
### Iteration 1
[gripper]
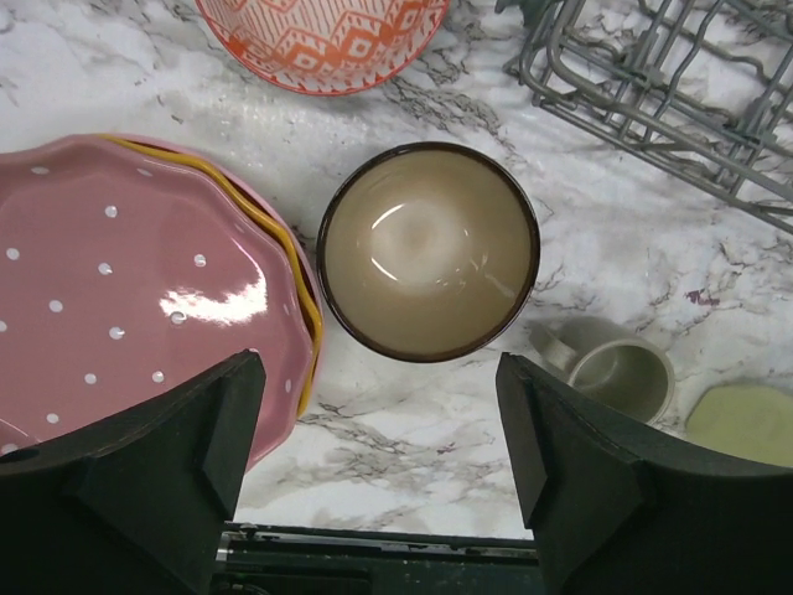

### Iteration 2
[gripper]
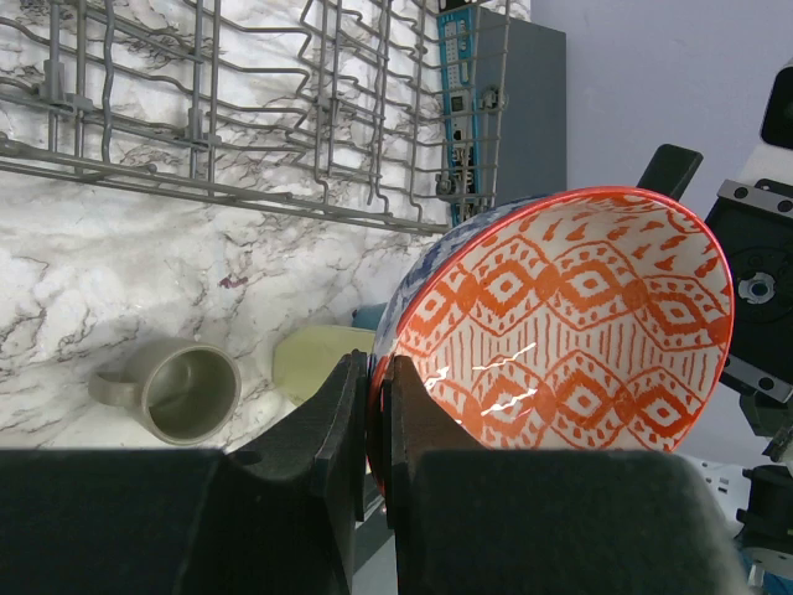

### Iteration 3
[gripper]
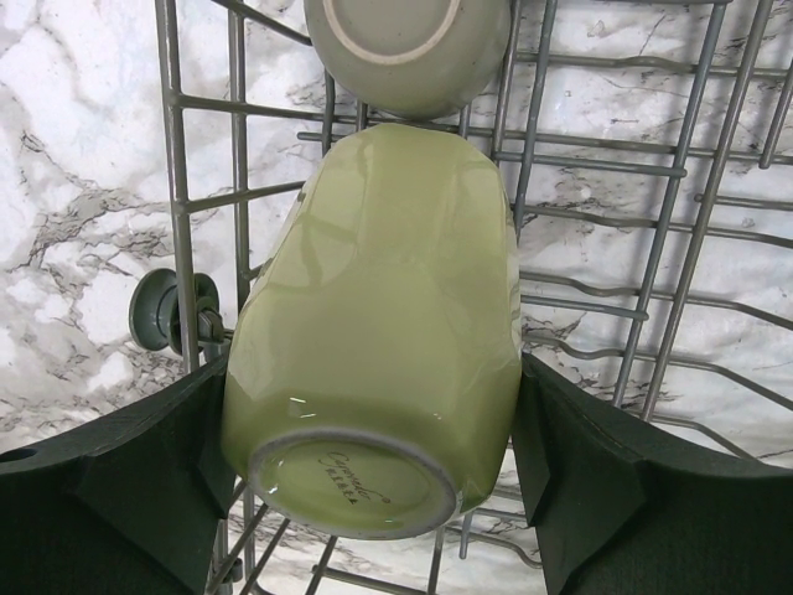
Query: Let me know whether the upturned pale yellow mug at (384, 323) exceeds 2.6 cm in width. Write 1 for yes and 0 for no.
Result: 1
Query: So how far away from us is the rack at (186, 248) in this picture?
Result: 14.2 cm
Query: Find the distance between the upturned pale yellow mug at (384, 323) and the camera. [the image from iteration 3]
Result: 10.0 cm
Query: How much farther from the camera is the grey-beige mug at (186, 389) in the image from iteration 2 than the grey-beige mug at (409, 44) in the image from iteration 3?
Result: 21.3 cm
